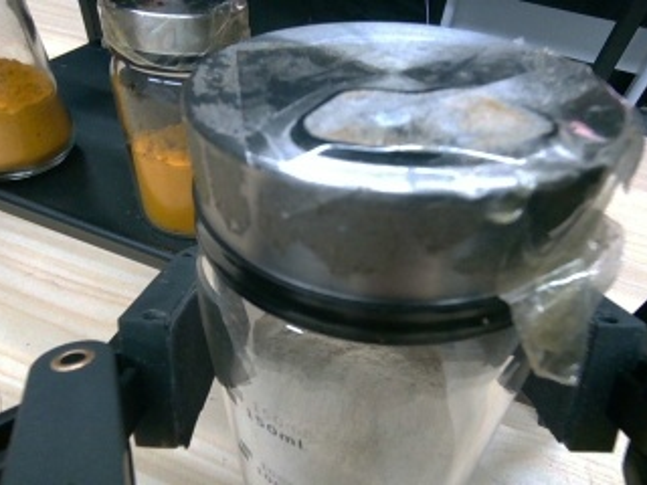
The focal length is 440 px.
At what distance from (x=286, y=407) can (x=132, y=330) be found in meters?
0.03

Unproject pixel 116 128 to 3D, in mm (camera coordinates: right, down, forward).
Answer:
(-137, -75, 287)

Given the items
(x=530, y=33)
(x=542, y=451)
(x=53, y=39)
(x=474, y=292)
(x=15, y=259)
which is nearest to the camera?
(x=474, y=292)

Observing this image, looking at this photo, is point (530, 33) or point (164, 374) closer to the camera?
point (164, 374)

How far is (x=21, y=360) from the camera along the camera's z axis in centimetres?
17.7

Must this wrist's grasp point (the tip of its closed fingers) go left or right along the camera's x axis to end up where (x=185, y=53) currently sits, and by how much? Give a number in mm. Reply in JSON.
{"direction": "left", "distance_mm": 58}

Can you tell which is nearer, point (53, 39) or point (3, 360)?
point (3, 360)

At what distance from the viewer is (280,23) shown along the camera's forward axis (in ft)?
5.72

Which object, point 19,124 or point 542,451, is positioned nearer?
point 542,451

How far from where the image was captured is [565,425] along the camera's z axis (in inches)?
2.96

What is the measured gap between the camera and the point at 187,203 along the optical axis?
0.679 ft

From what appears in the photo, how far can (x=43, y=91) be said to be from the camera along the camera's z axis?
0.22 meters

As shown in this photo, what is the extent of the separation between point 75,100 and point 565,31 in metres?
1.72

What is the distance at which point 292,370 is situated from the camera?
0.202 feet

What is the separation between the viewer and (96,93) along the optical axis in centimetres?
31.8

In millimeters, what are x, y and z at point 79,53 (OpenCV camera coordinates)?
(-202, -157, 360)

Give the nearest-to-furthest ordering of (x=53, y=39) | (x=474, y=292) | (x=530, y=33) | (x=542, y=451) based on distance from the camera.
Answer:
(x=474, y=292)
(x=542, y=451)
(x=53, y=39)
(x=530, y=33)

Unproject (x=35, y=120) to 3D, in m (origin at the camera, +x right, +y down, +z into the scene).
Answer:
(-0.148, -0.063, 0.223)

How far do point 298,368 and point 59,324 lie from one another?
173 millimetres

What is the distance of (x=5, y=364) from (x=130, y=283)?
58mm

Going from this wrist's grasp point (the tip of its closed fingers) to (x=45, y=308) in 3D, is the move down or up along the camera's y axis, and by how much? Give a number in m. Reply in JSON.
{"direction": "down", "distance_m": 0.023}

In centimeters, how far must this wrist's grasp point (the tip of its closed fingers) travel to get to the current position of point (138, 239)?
13.9

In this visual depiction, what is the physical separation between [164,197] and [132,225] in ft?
0.10

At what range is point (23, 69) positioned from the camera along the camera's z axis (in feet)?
0.69

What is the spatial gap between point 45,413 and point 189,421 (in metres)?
0.03

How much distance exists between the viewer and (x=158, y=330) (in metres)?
0.07

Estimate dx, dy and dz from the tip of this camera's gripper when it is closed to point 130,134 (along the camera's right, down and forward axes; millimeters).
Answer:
(-92, -54, 79)
